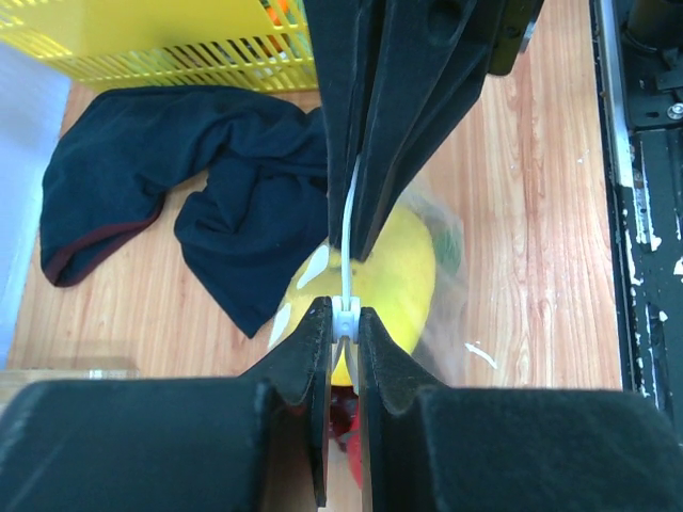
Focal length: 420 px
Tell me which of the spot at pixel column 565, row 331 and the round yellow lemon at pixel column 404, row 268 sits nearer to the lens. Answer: The round yellow lemon at pixel column 404, row 268 is nearer the lens.
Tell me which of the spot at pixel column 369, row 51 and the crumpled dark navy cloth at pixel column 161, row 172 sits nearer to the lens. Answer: The spot at pixel column 369, row 51 is nearer the lens.
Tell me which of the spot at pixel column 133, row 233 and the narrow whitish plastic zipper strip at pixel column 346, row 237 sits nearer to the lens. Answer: The narrow whitish plastic zipper strip at pixel column 346, row 237 is nearer the lens.
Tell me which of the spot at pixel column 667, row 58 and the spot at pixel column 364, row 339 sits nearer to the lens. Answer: The spot at pixel column 364, row 339 is nearer the lens.
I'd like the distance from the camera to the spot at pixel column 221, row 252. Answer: Roughly 43.1cm from the viewpoint.
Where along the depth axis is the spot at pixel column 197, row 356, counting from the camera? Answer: Somewhere near 45.8cm.
